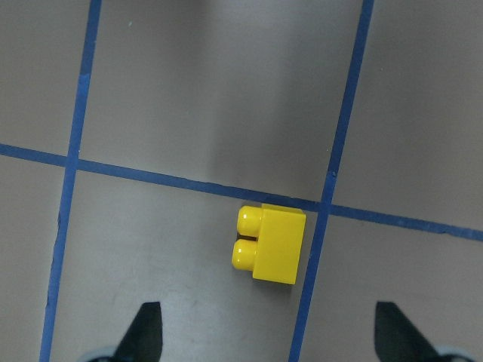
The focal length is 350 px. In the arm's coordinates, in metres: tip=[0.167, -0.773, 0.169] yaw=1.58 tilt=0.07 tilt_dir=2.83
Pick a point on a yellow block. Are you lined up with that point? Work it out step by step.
Yellow block: at (273, 245)
Spot straight below the gripper: (255, 241)
Offset right in the image ≈ 0.015 m
Offset up in the image ≈ -0.004 m
Image right, in the arm's axes = (cos(yaw), sin(yaw)) = (cos(1.58), sin(1.58)) = (-0.009, 1.000)
Image up, in the arm's axes = (-sin(yaw), cos(yaw)) = (-1.000, -0.009)
Move = offset right × image right + offset up × image up = 0.015 × (-0.009, 1.000) + (-0.004) × (-1.000, -0.009) = (0.004, 0.015) m
Goal = tip + move = (0.167, -0.773) + (0.004, 0.015) = (0.171, -0.758) m
Distance to move = √(0.004² + 0.015²) = 0.016 m
Lined up (within 0.02 m)? 0.016 < 0.02, so yes
